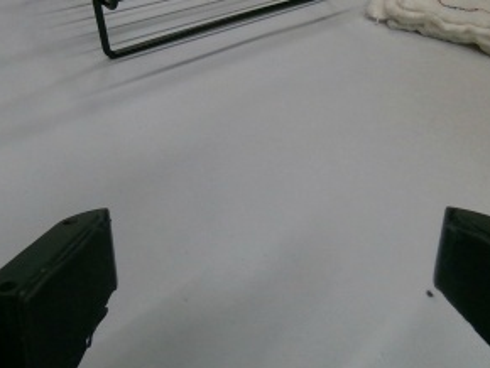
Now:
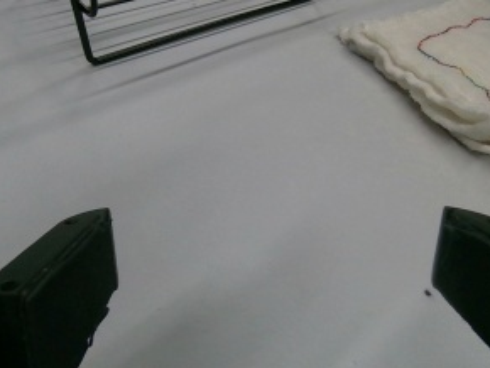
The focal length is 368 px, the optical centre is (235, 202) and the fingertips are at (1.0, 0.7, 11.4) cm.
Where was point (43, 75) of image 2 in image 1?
[59, 68]
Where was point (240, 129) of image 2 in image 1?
[259, 122]
